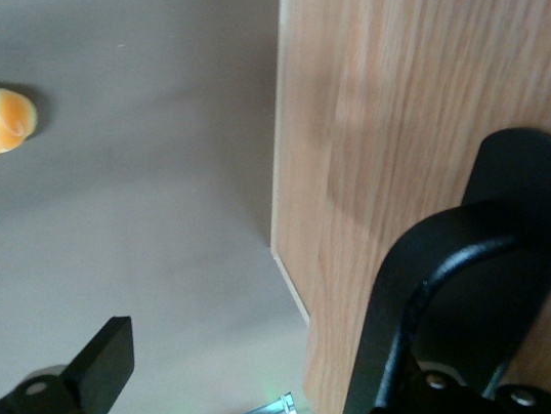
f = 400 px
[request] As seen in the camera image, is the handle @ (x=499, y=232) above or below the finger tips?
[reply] above
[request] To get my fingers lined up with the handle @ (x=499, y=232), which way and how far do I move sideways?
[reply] 7.0cm right
